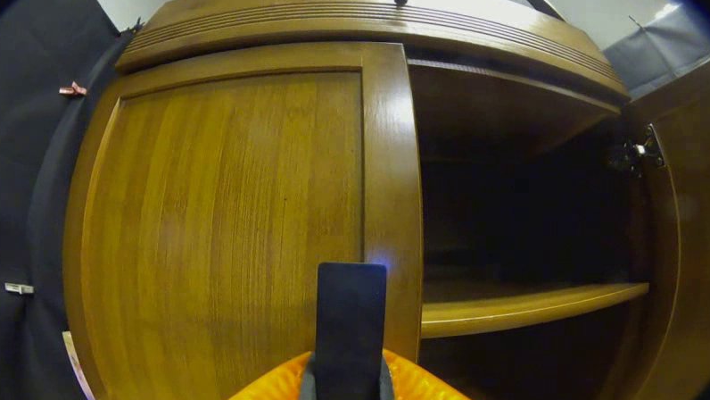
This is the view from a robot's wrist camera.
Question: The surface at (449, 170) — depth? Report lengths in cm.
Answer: Around 54.0 centimetres

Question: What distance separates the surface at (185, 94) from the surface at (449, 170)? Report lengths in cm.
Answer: Around 47.9 centimetres

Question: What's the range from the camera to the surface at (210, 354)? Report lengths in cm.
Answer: Around 14.2 centimetres

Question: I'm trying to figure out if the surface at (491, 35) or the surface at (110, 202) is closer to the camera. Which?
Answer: The surface at (110, 202)

